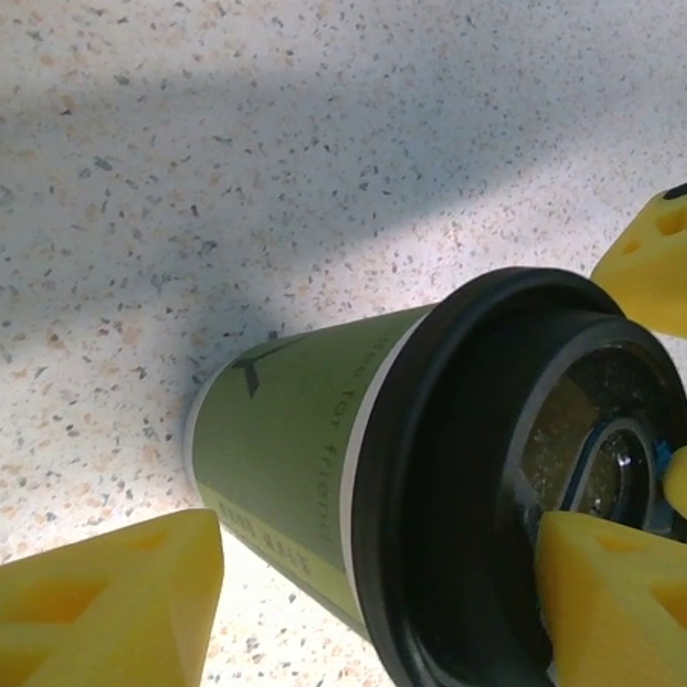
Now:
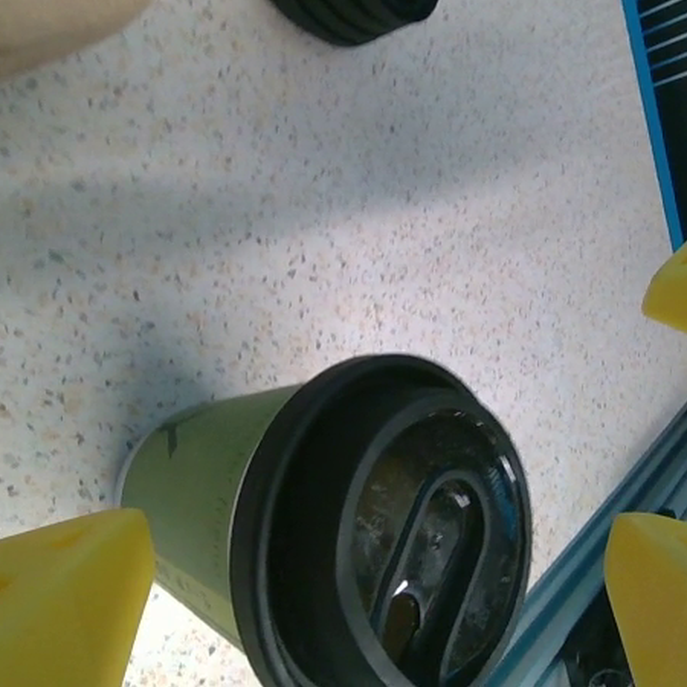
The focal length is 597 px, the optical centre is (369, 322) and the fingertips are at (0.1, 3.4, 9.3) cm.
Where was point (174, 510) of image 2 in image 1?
[259, 453]
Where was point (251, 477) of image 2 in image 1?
[375, 424]
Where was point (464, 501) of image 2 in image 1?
[625, 460]
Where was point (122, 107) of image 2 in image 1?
out of view
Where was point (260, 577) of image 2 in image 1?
[393, 561]
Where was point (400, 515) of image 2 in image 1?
[563, 474]
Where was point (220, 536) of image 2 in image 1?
[328, 492]
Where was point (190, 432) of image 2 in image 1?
[273, 370]
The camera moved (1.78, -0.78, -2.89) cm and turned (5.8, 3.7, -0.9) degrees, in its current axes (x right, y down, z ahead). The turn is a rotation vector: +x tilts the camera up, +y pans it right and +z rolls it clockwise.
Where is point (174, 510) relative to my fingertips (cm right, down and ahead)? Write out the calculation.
Match in image 1: (259, 453)
Lens distortion: small
Without the rotation = (259, 453) rotated by (-5.8, -3.7, 0.9) degrees = (212, 518)
Parallax in x = 212 − 174 = 38 px
Pixels from centre = 212 − 369 = -157 px
Depth = (focal length × move right − pixels from centre × move ahead) / parallax = (597 × 1.78 − (-157) × (-2.89)) / 38 = (1062.66 − 453.73) / 38 = 608.93 / 38 = 16.0 cm
Right of the camera = (x − centre x) × depth / focal length = (174 − 369) × 16.0 / 597 = -5.2 cm
Down from the camera = (y − centre y) × depth / focal length = (510 − 322) × 16.0 / 597 = 5.0 cm
Offset = (right, down, depth) − fingertips = (-5.2, 5.0, 16.0) − (0.1, 3.4, 9.3) = (-5.3, 1.6, 6.7) cm
Between the fingers? no
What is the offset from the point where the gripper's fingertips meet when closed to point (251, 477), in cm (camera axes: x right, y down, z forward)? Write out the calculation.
Match in image 1: (375, 424)
Lens distortion: small
Without the rotation = (375, 424) rotated by (-5.8, -3.7, 0.9) degrees = (334, 488)
Parallax in x = 334 − 251 = 83 px
Pixels from centre = 334 − 369 = -35 px
Depth = (focal length × move right − pixels from centre × move ahead) / parallax = (597 × 1.78 − (-35) × (-2.89)) / 83 = (1062.66 − 101.15) / 83 = 961.51 / 83 = 11.6 cm
Right of the camera = (x − centre x) × depth / focal length = (251 − 369) × 11.6 / 597 = -2.3 cm
Down from the camera = (y − centre y) × depth / focal length = (477 − 322) × 11.6 / 597 = 3.0 cm
Offset = (right, down, depth) − fingertips = (-2.3, 3.0, 11.6) − (0.1, 3.4, 9.3) = (-2.4, -0.4, 2.3) cm
Between the fingers? no
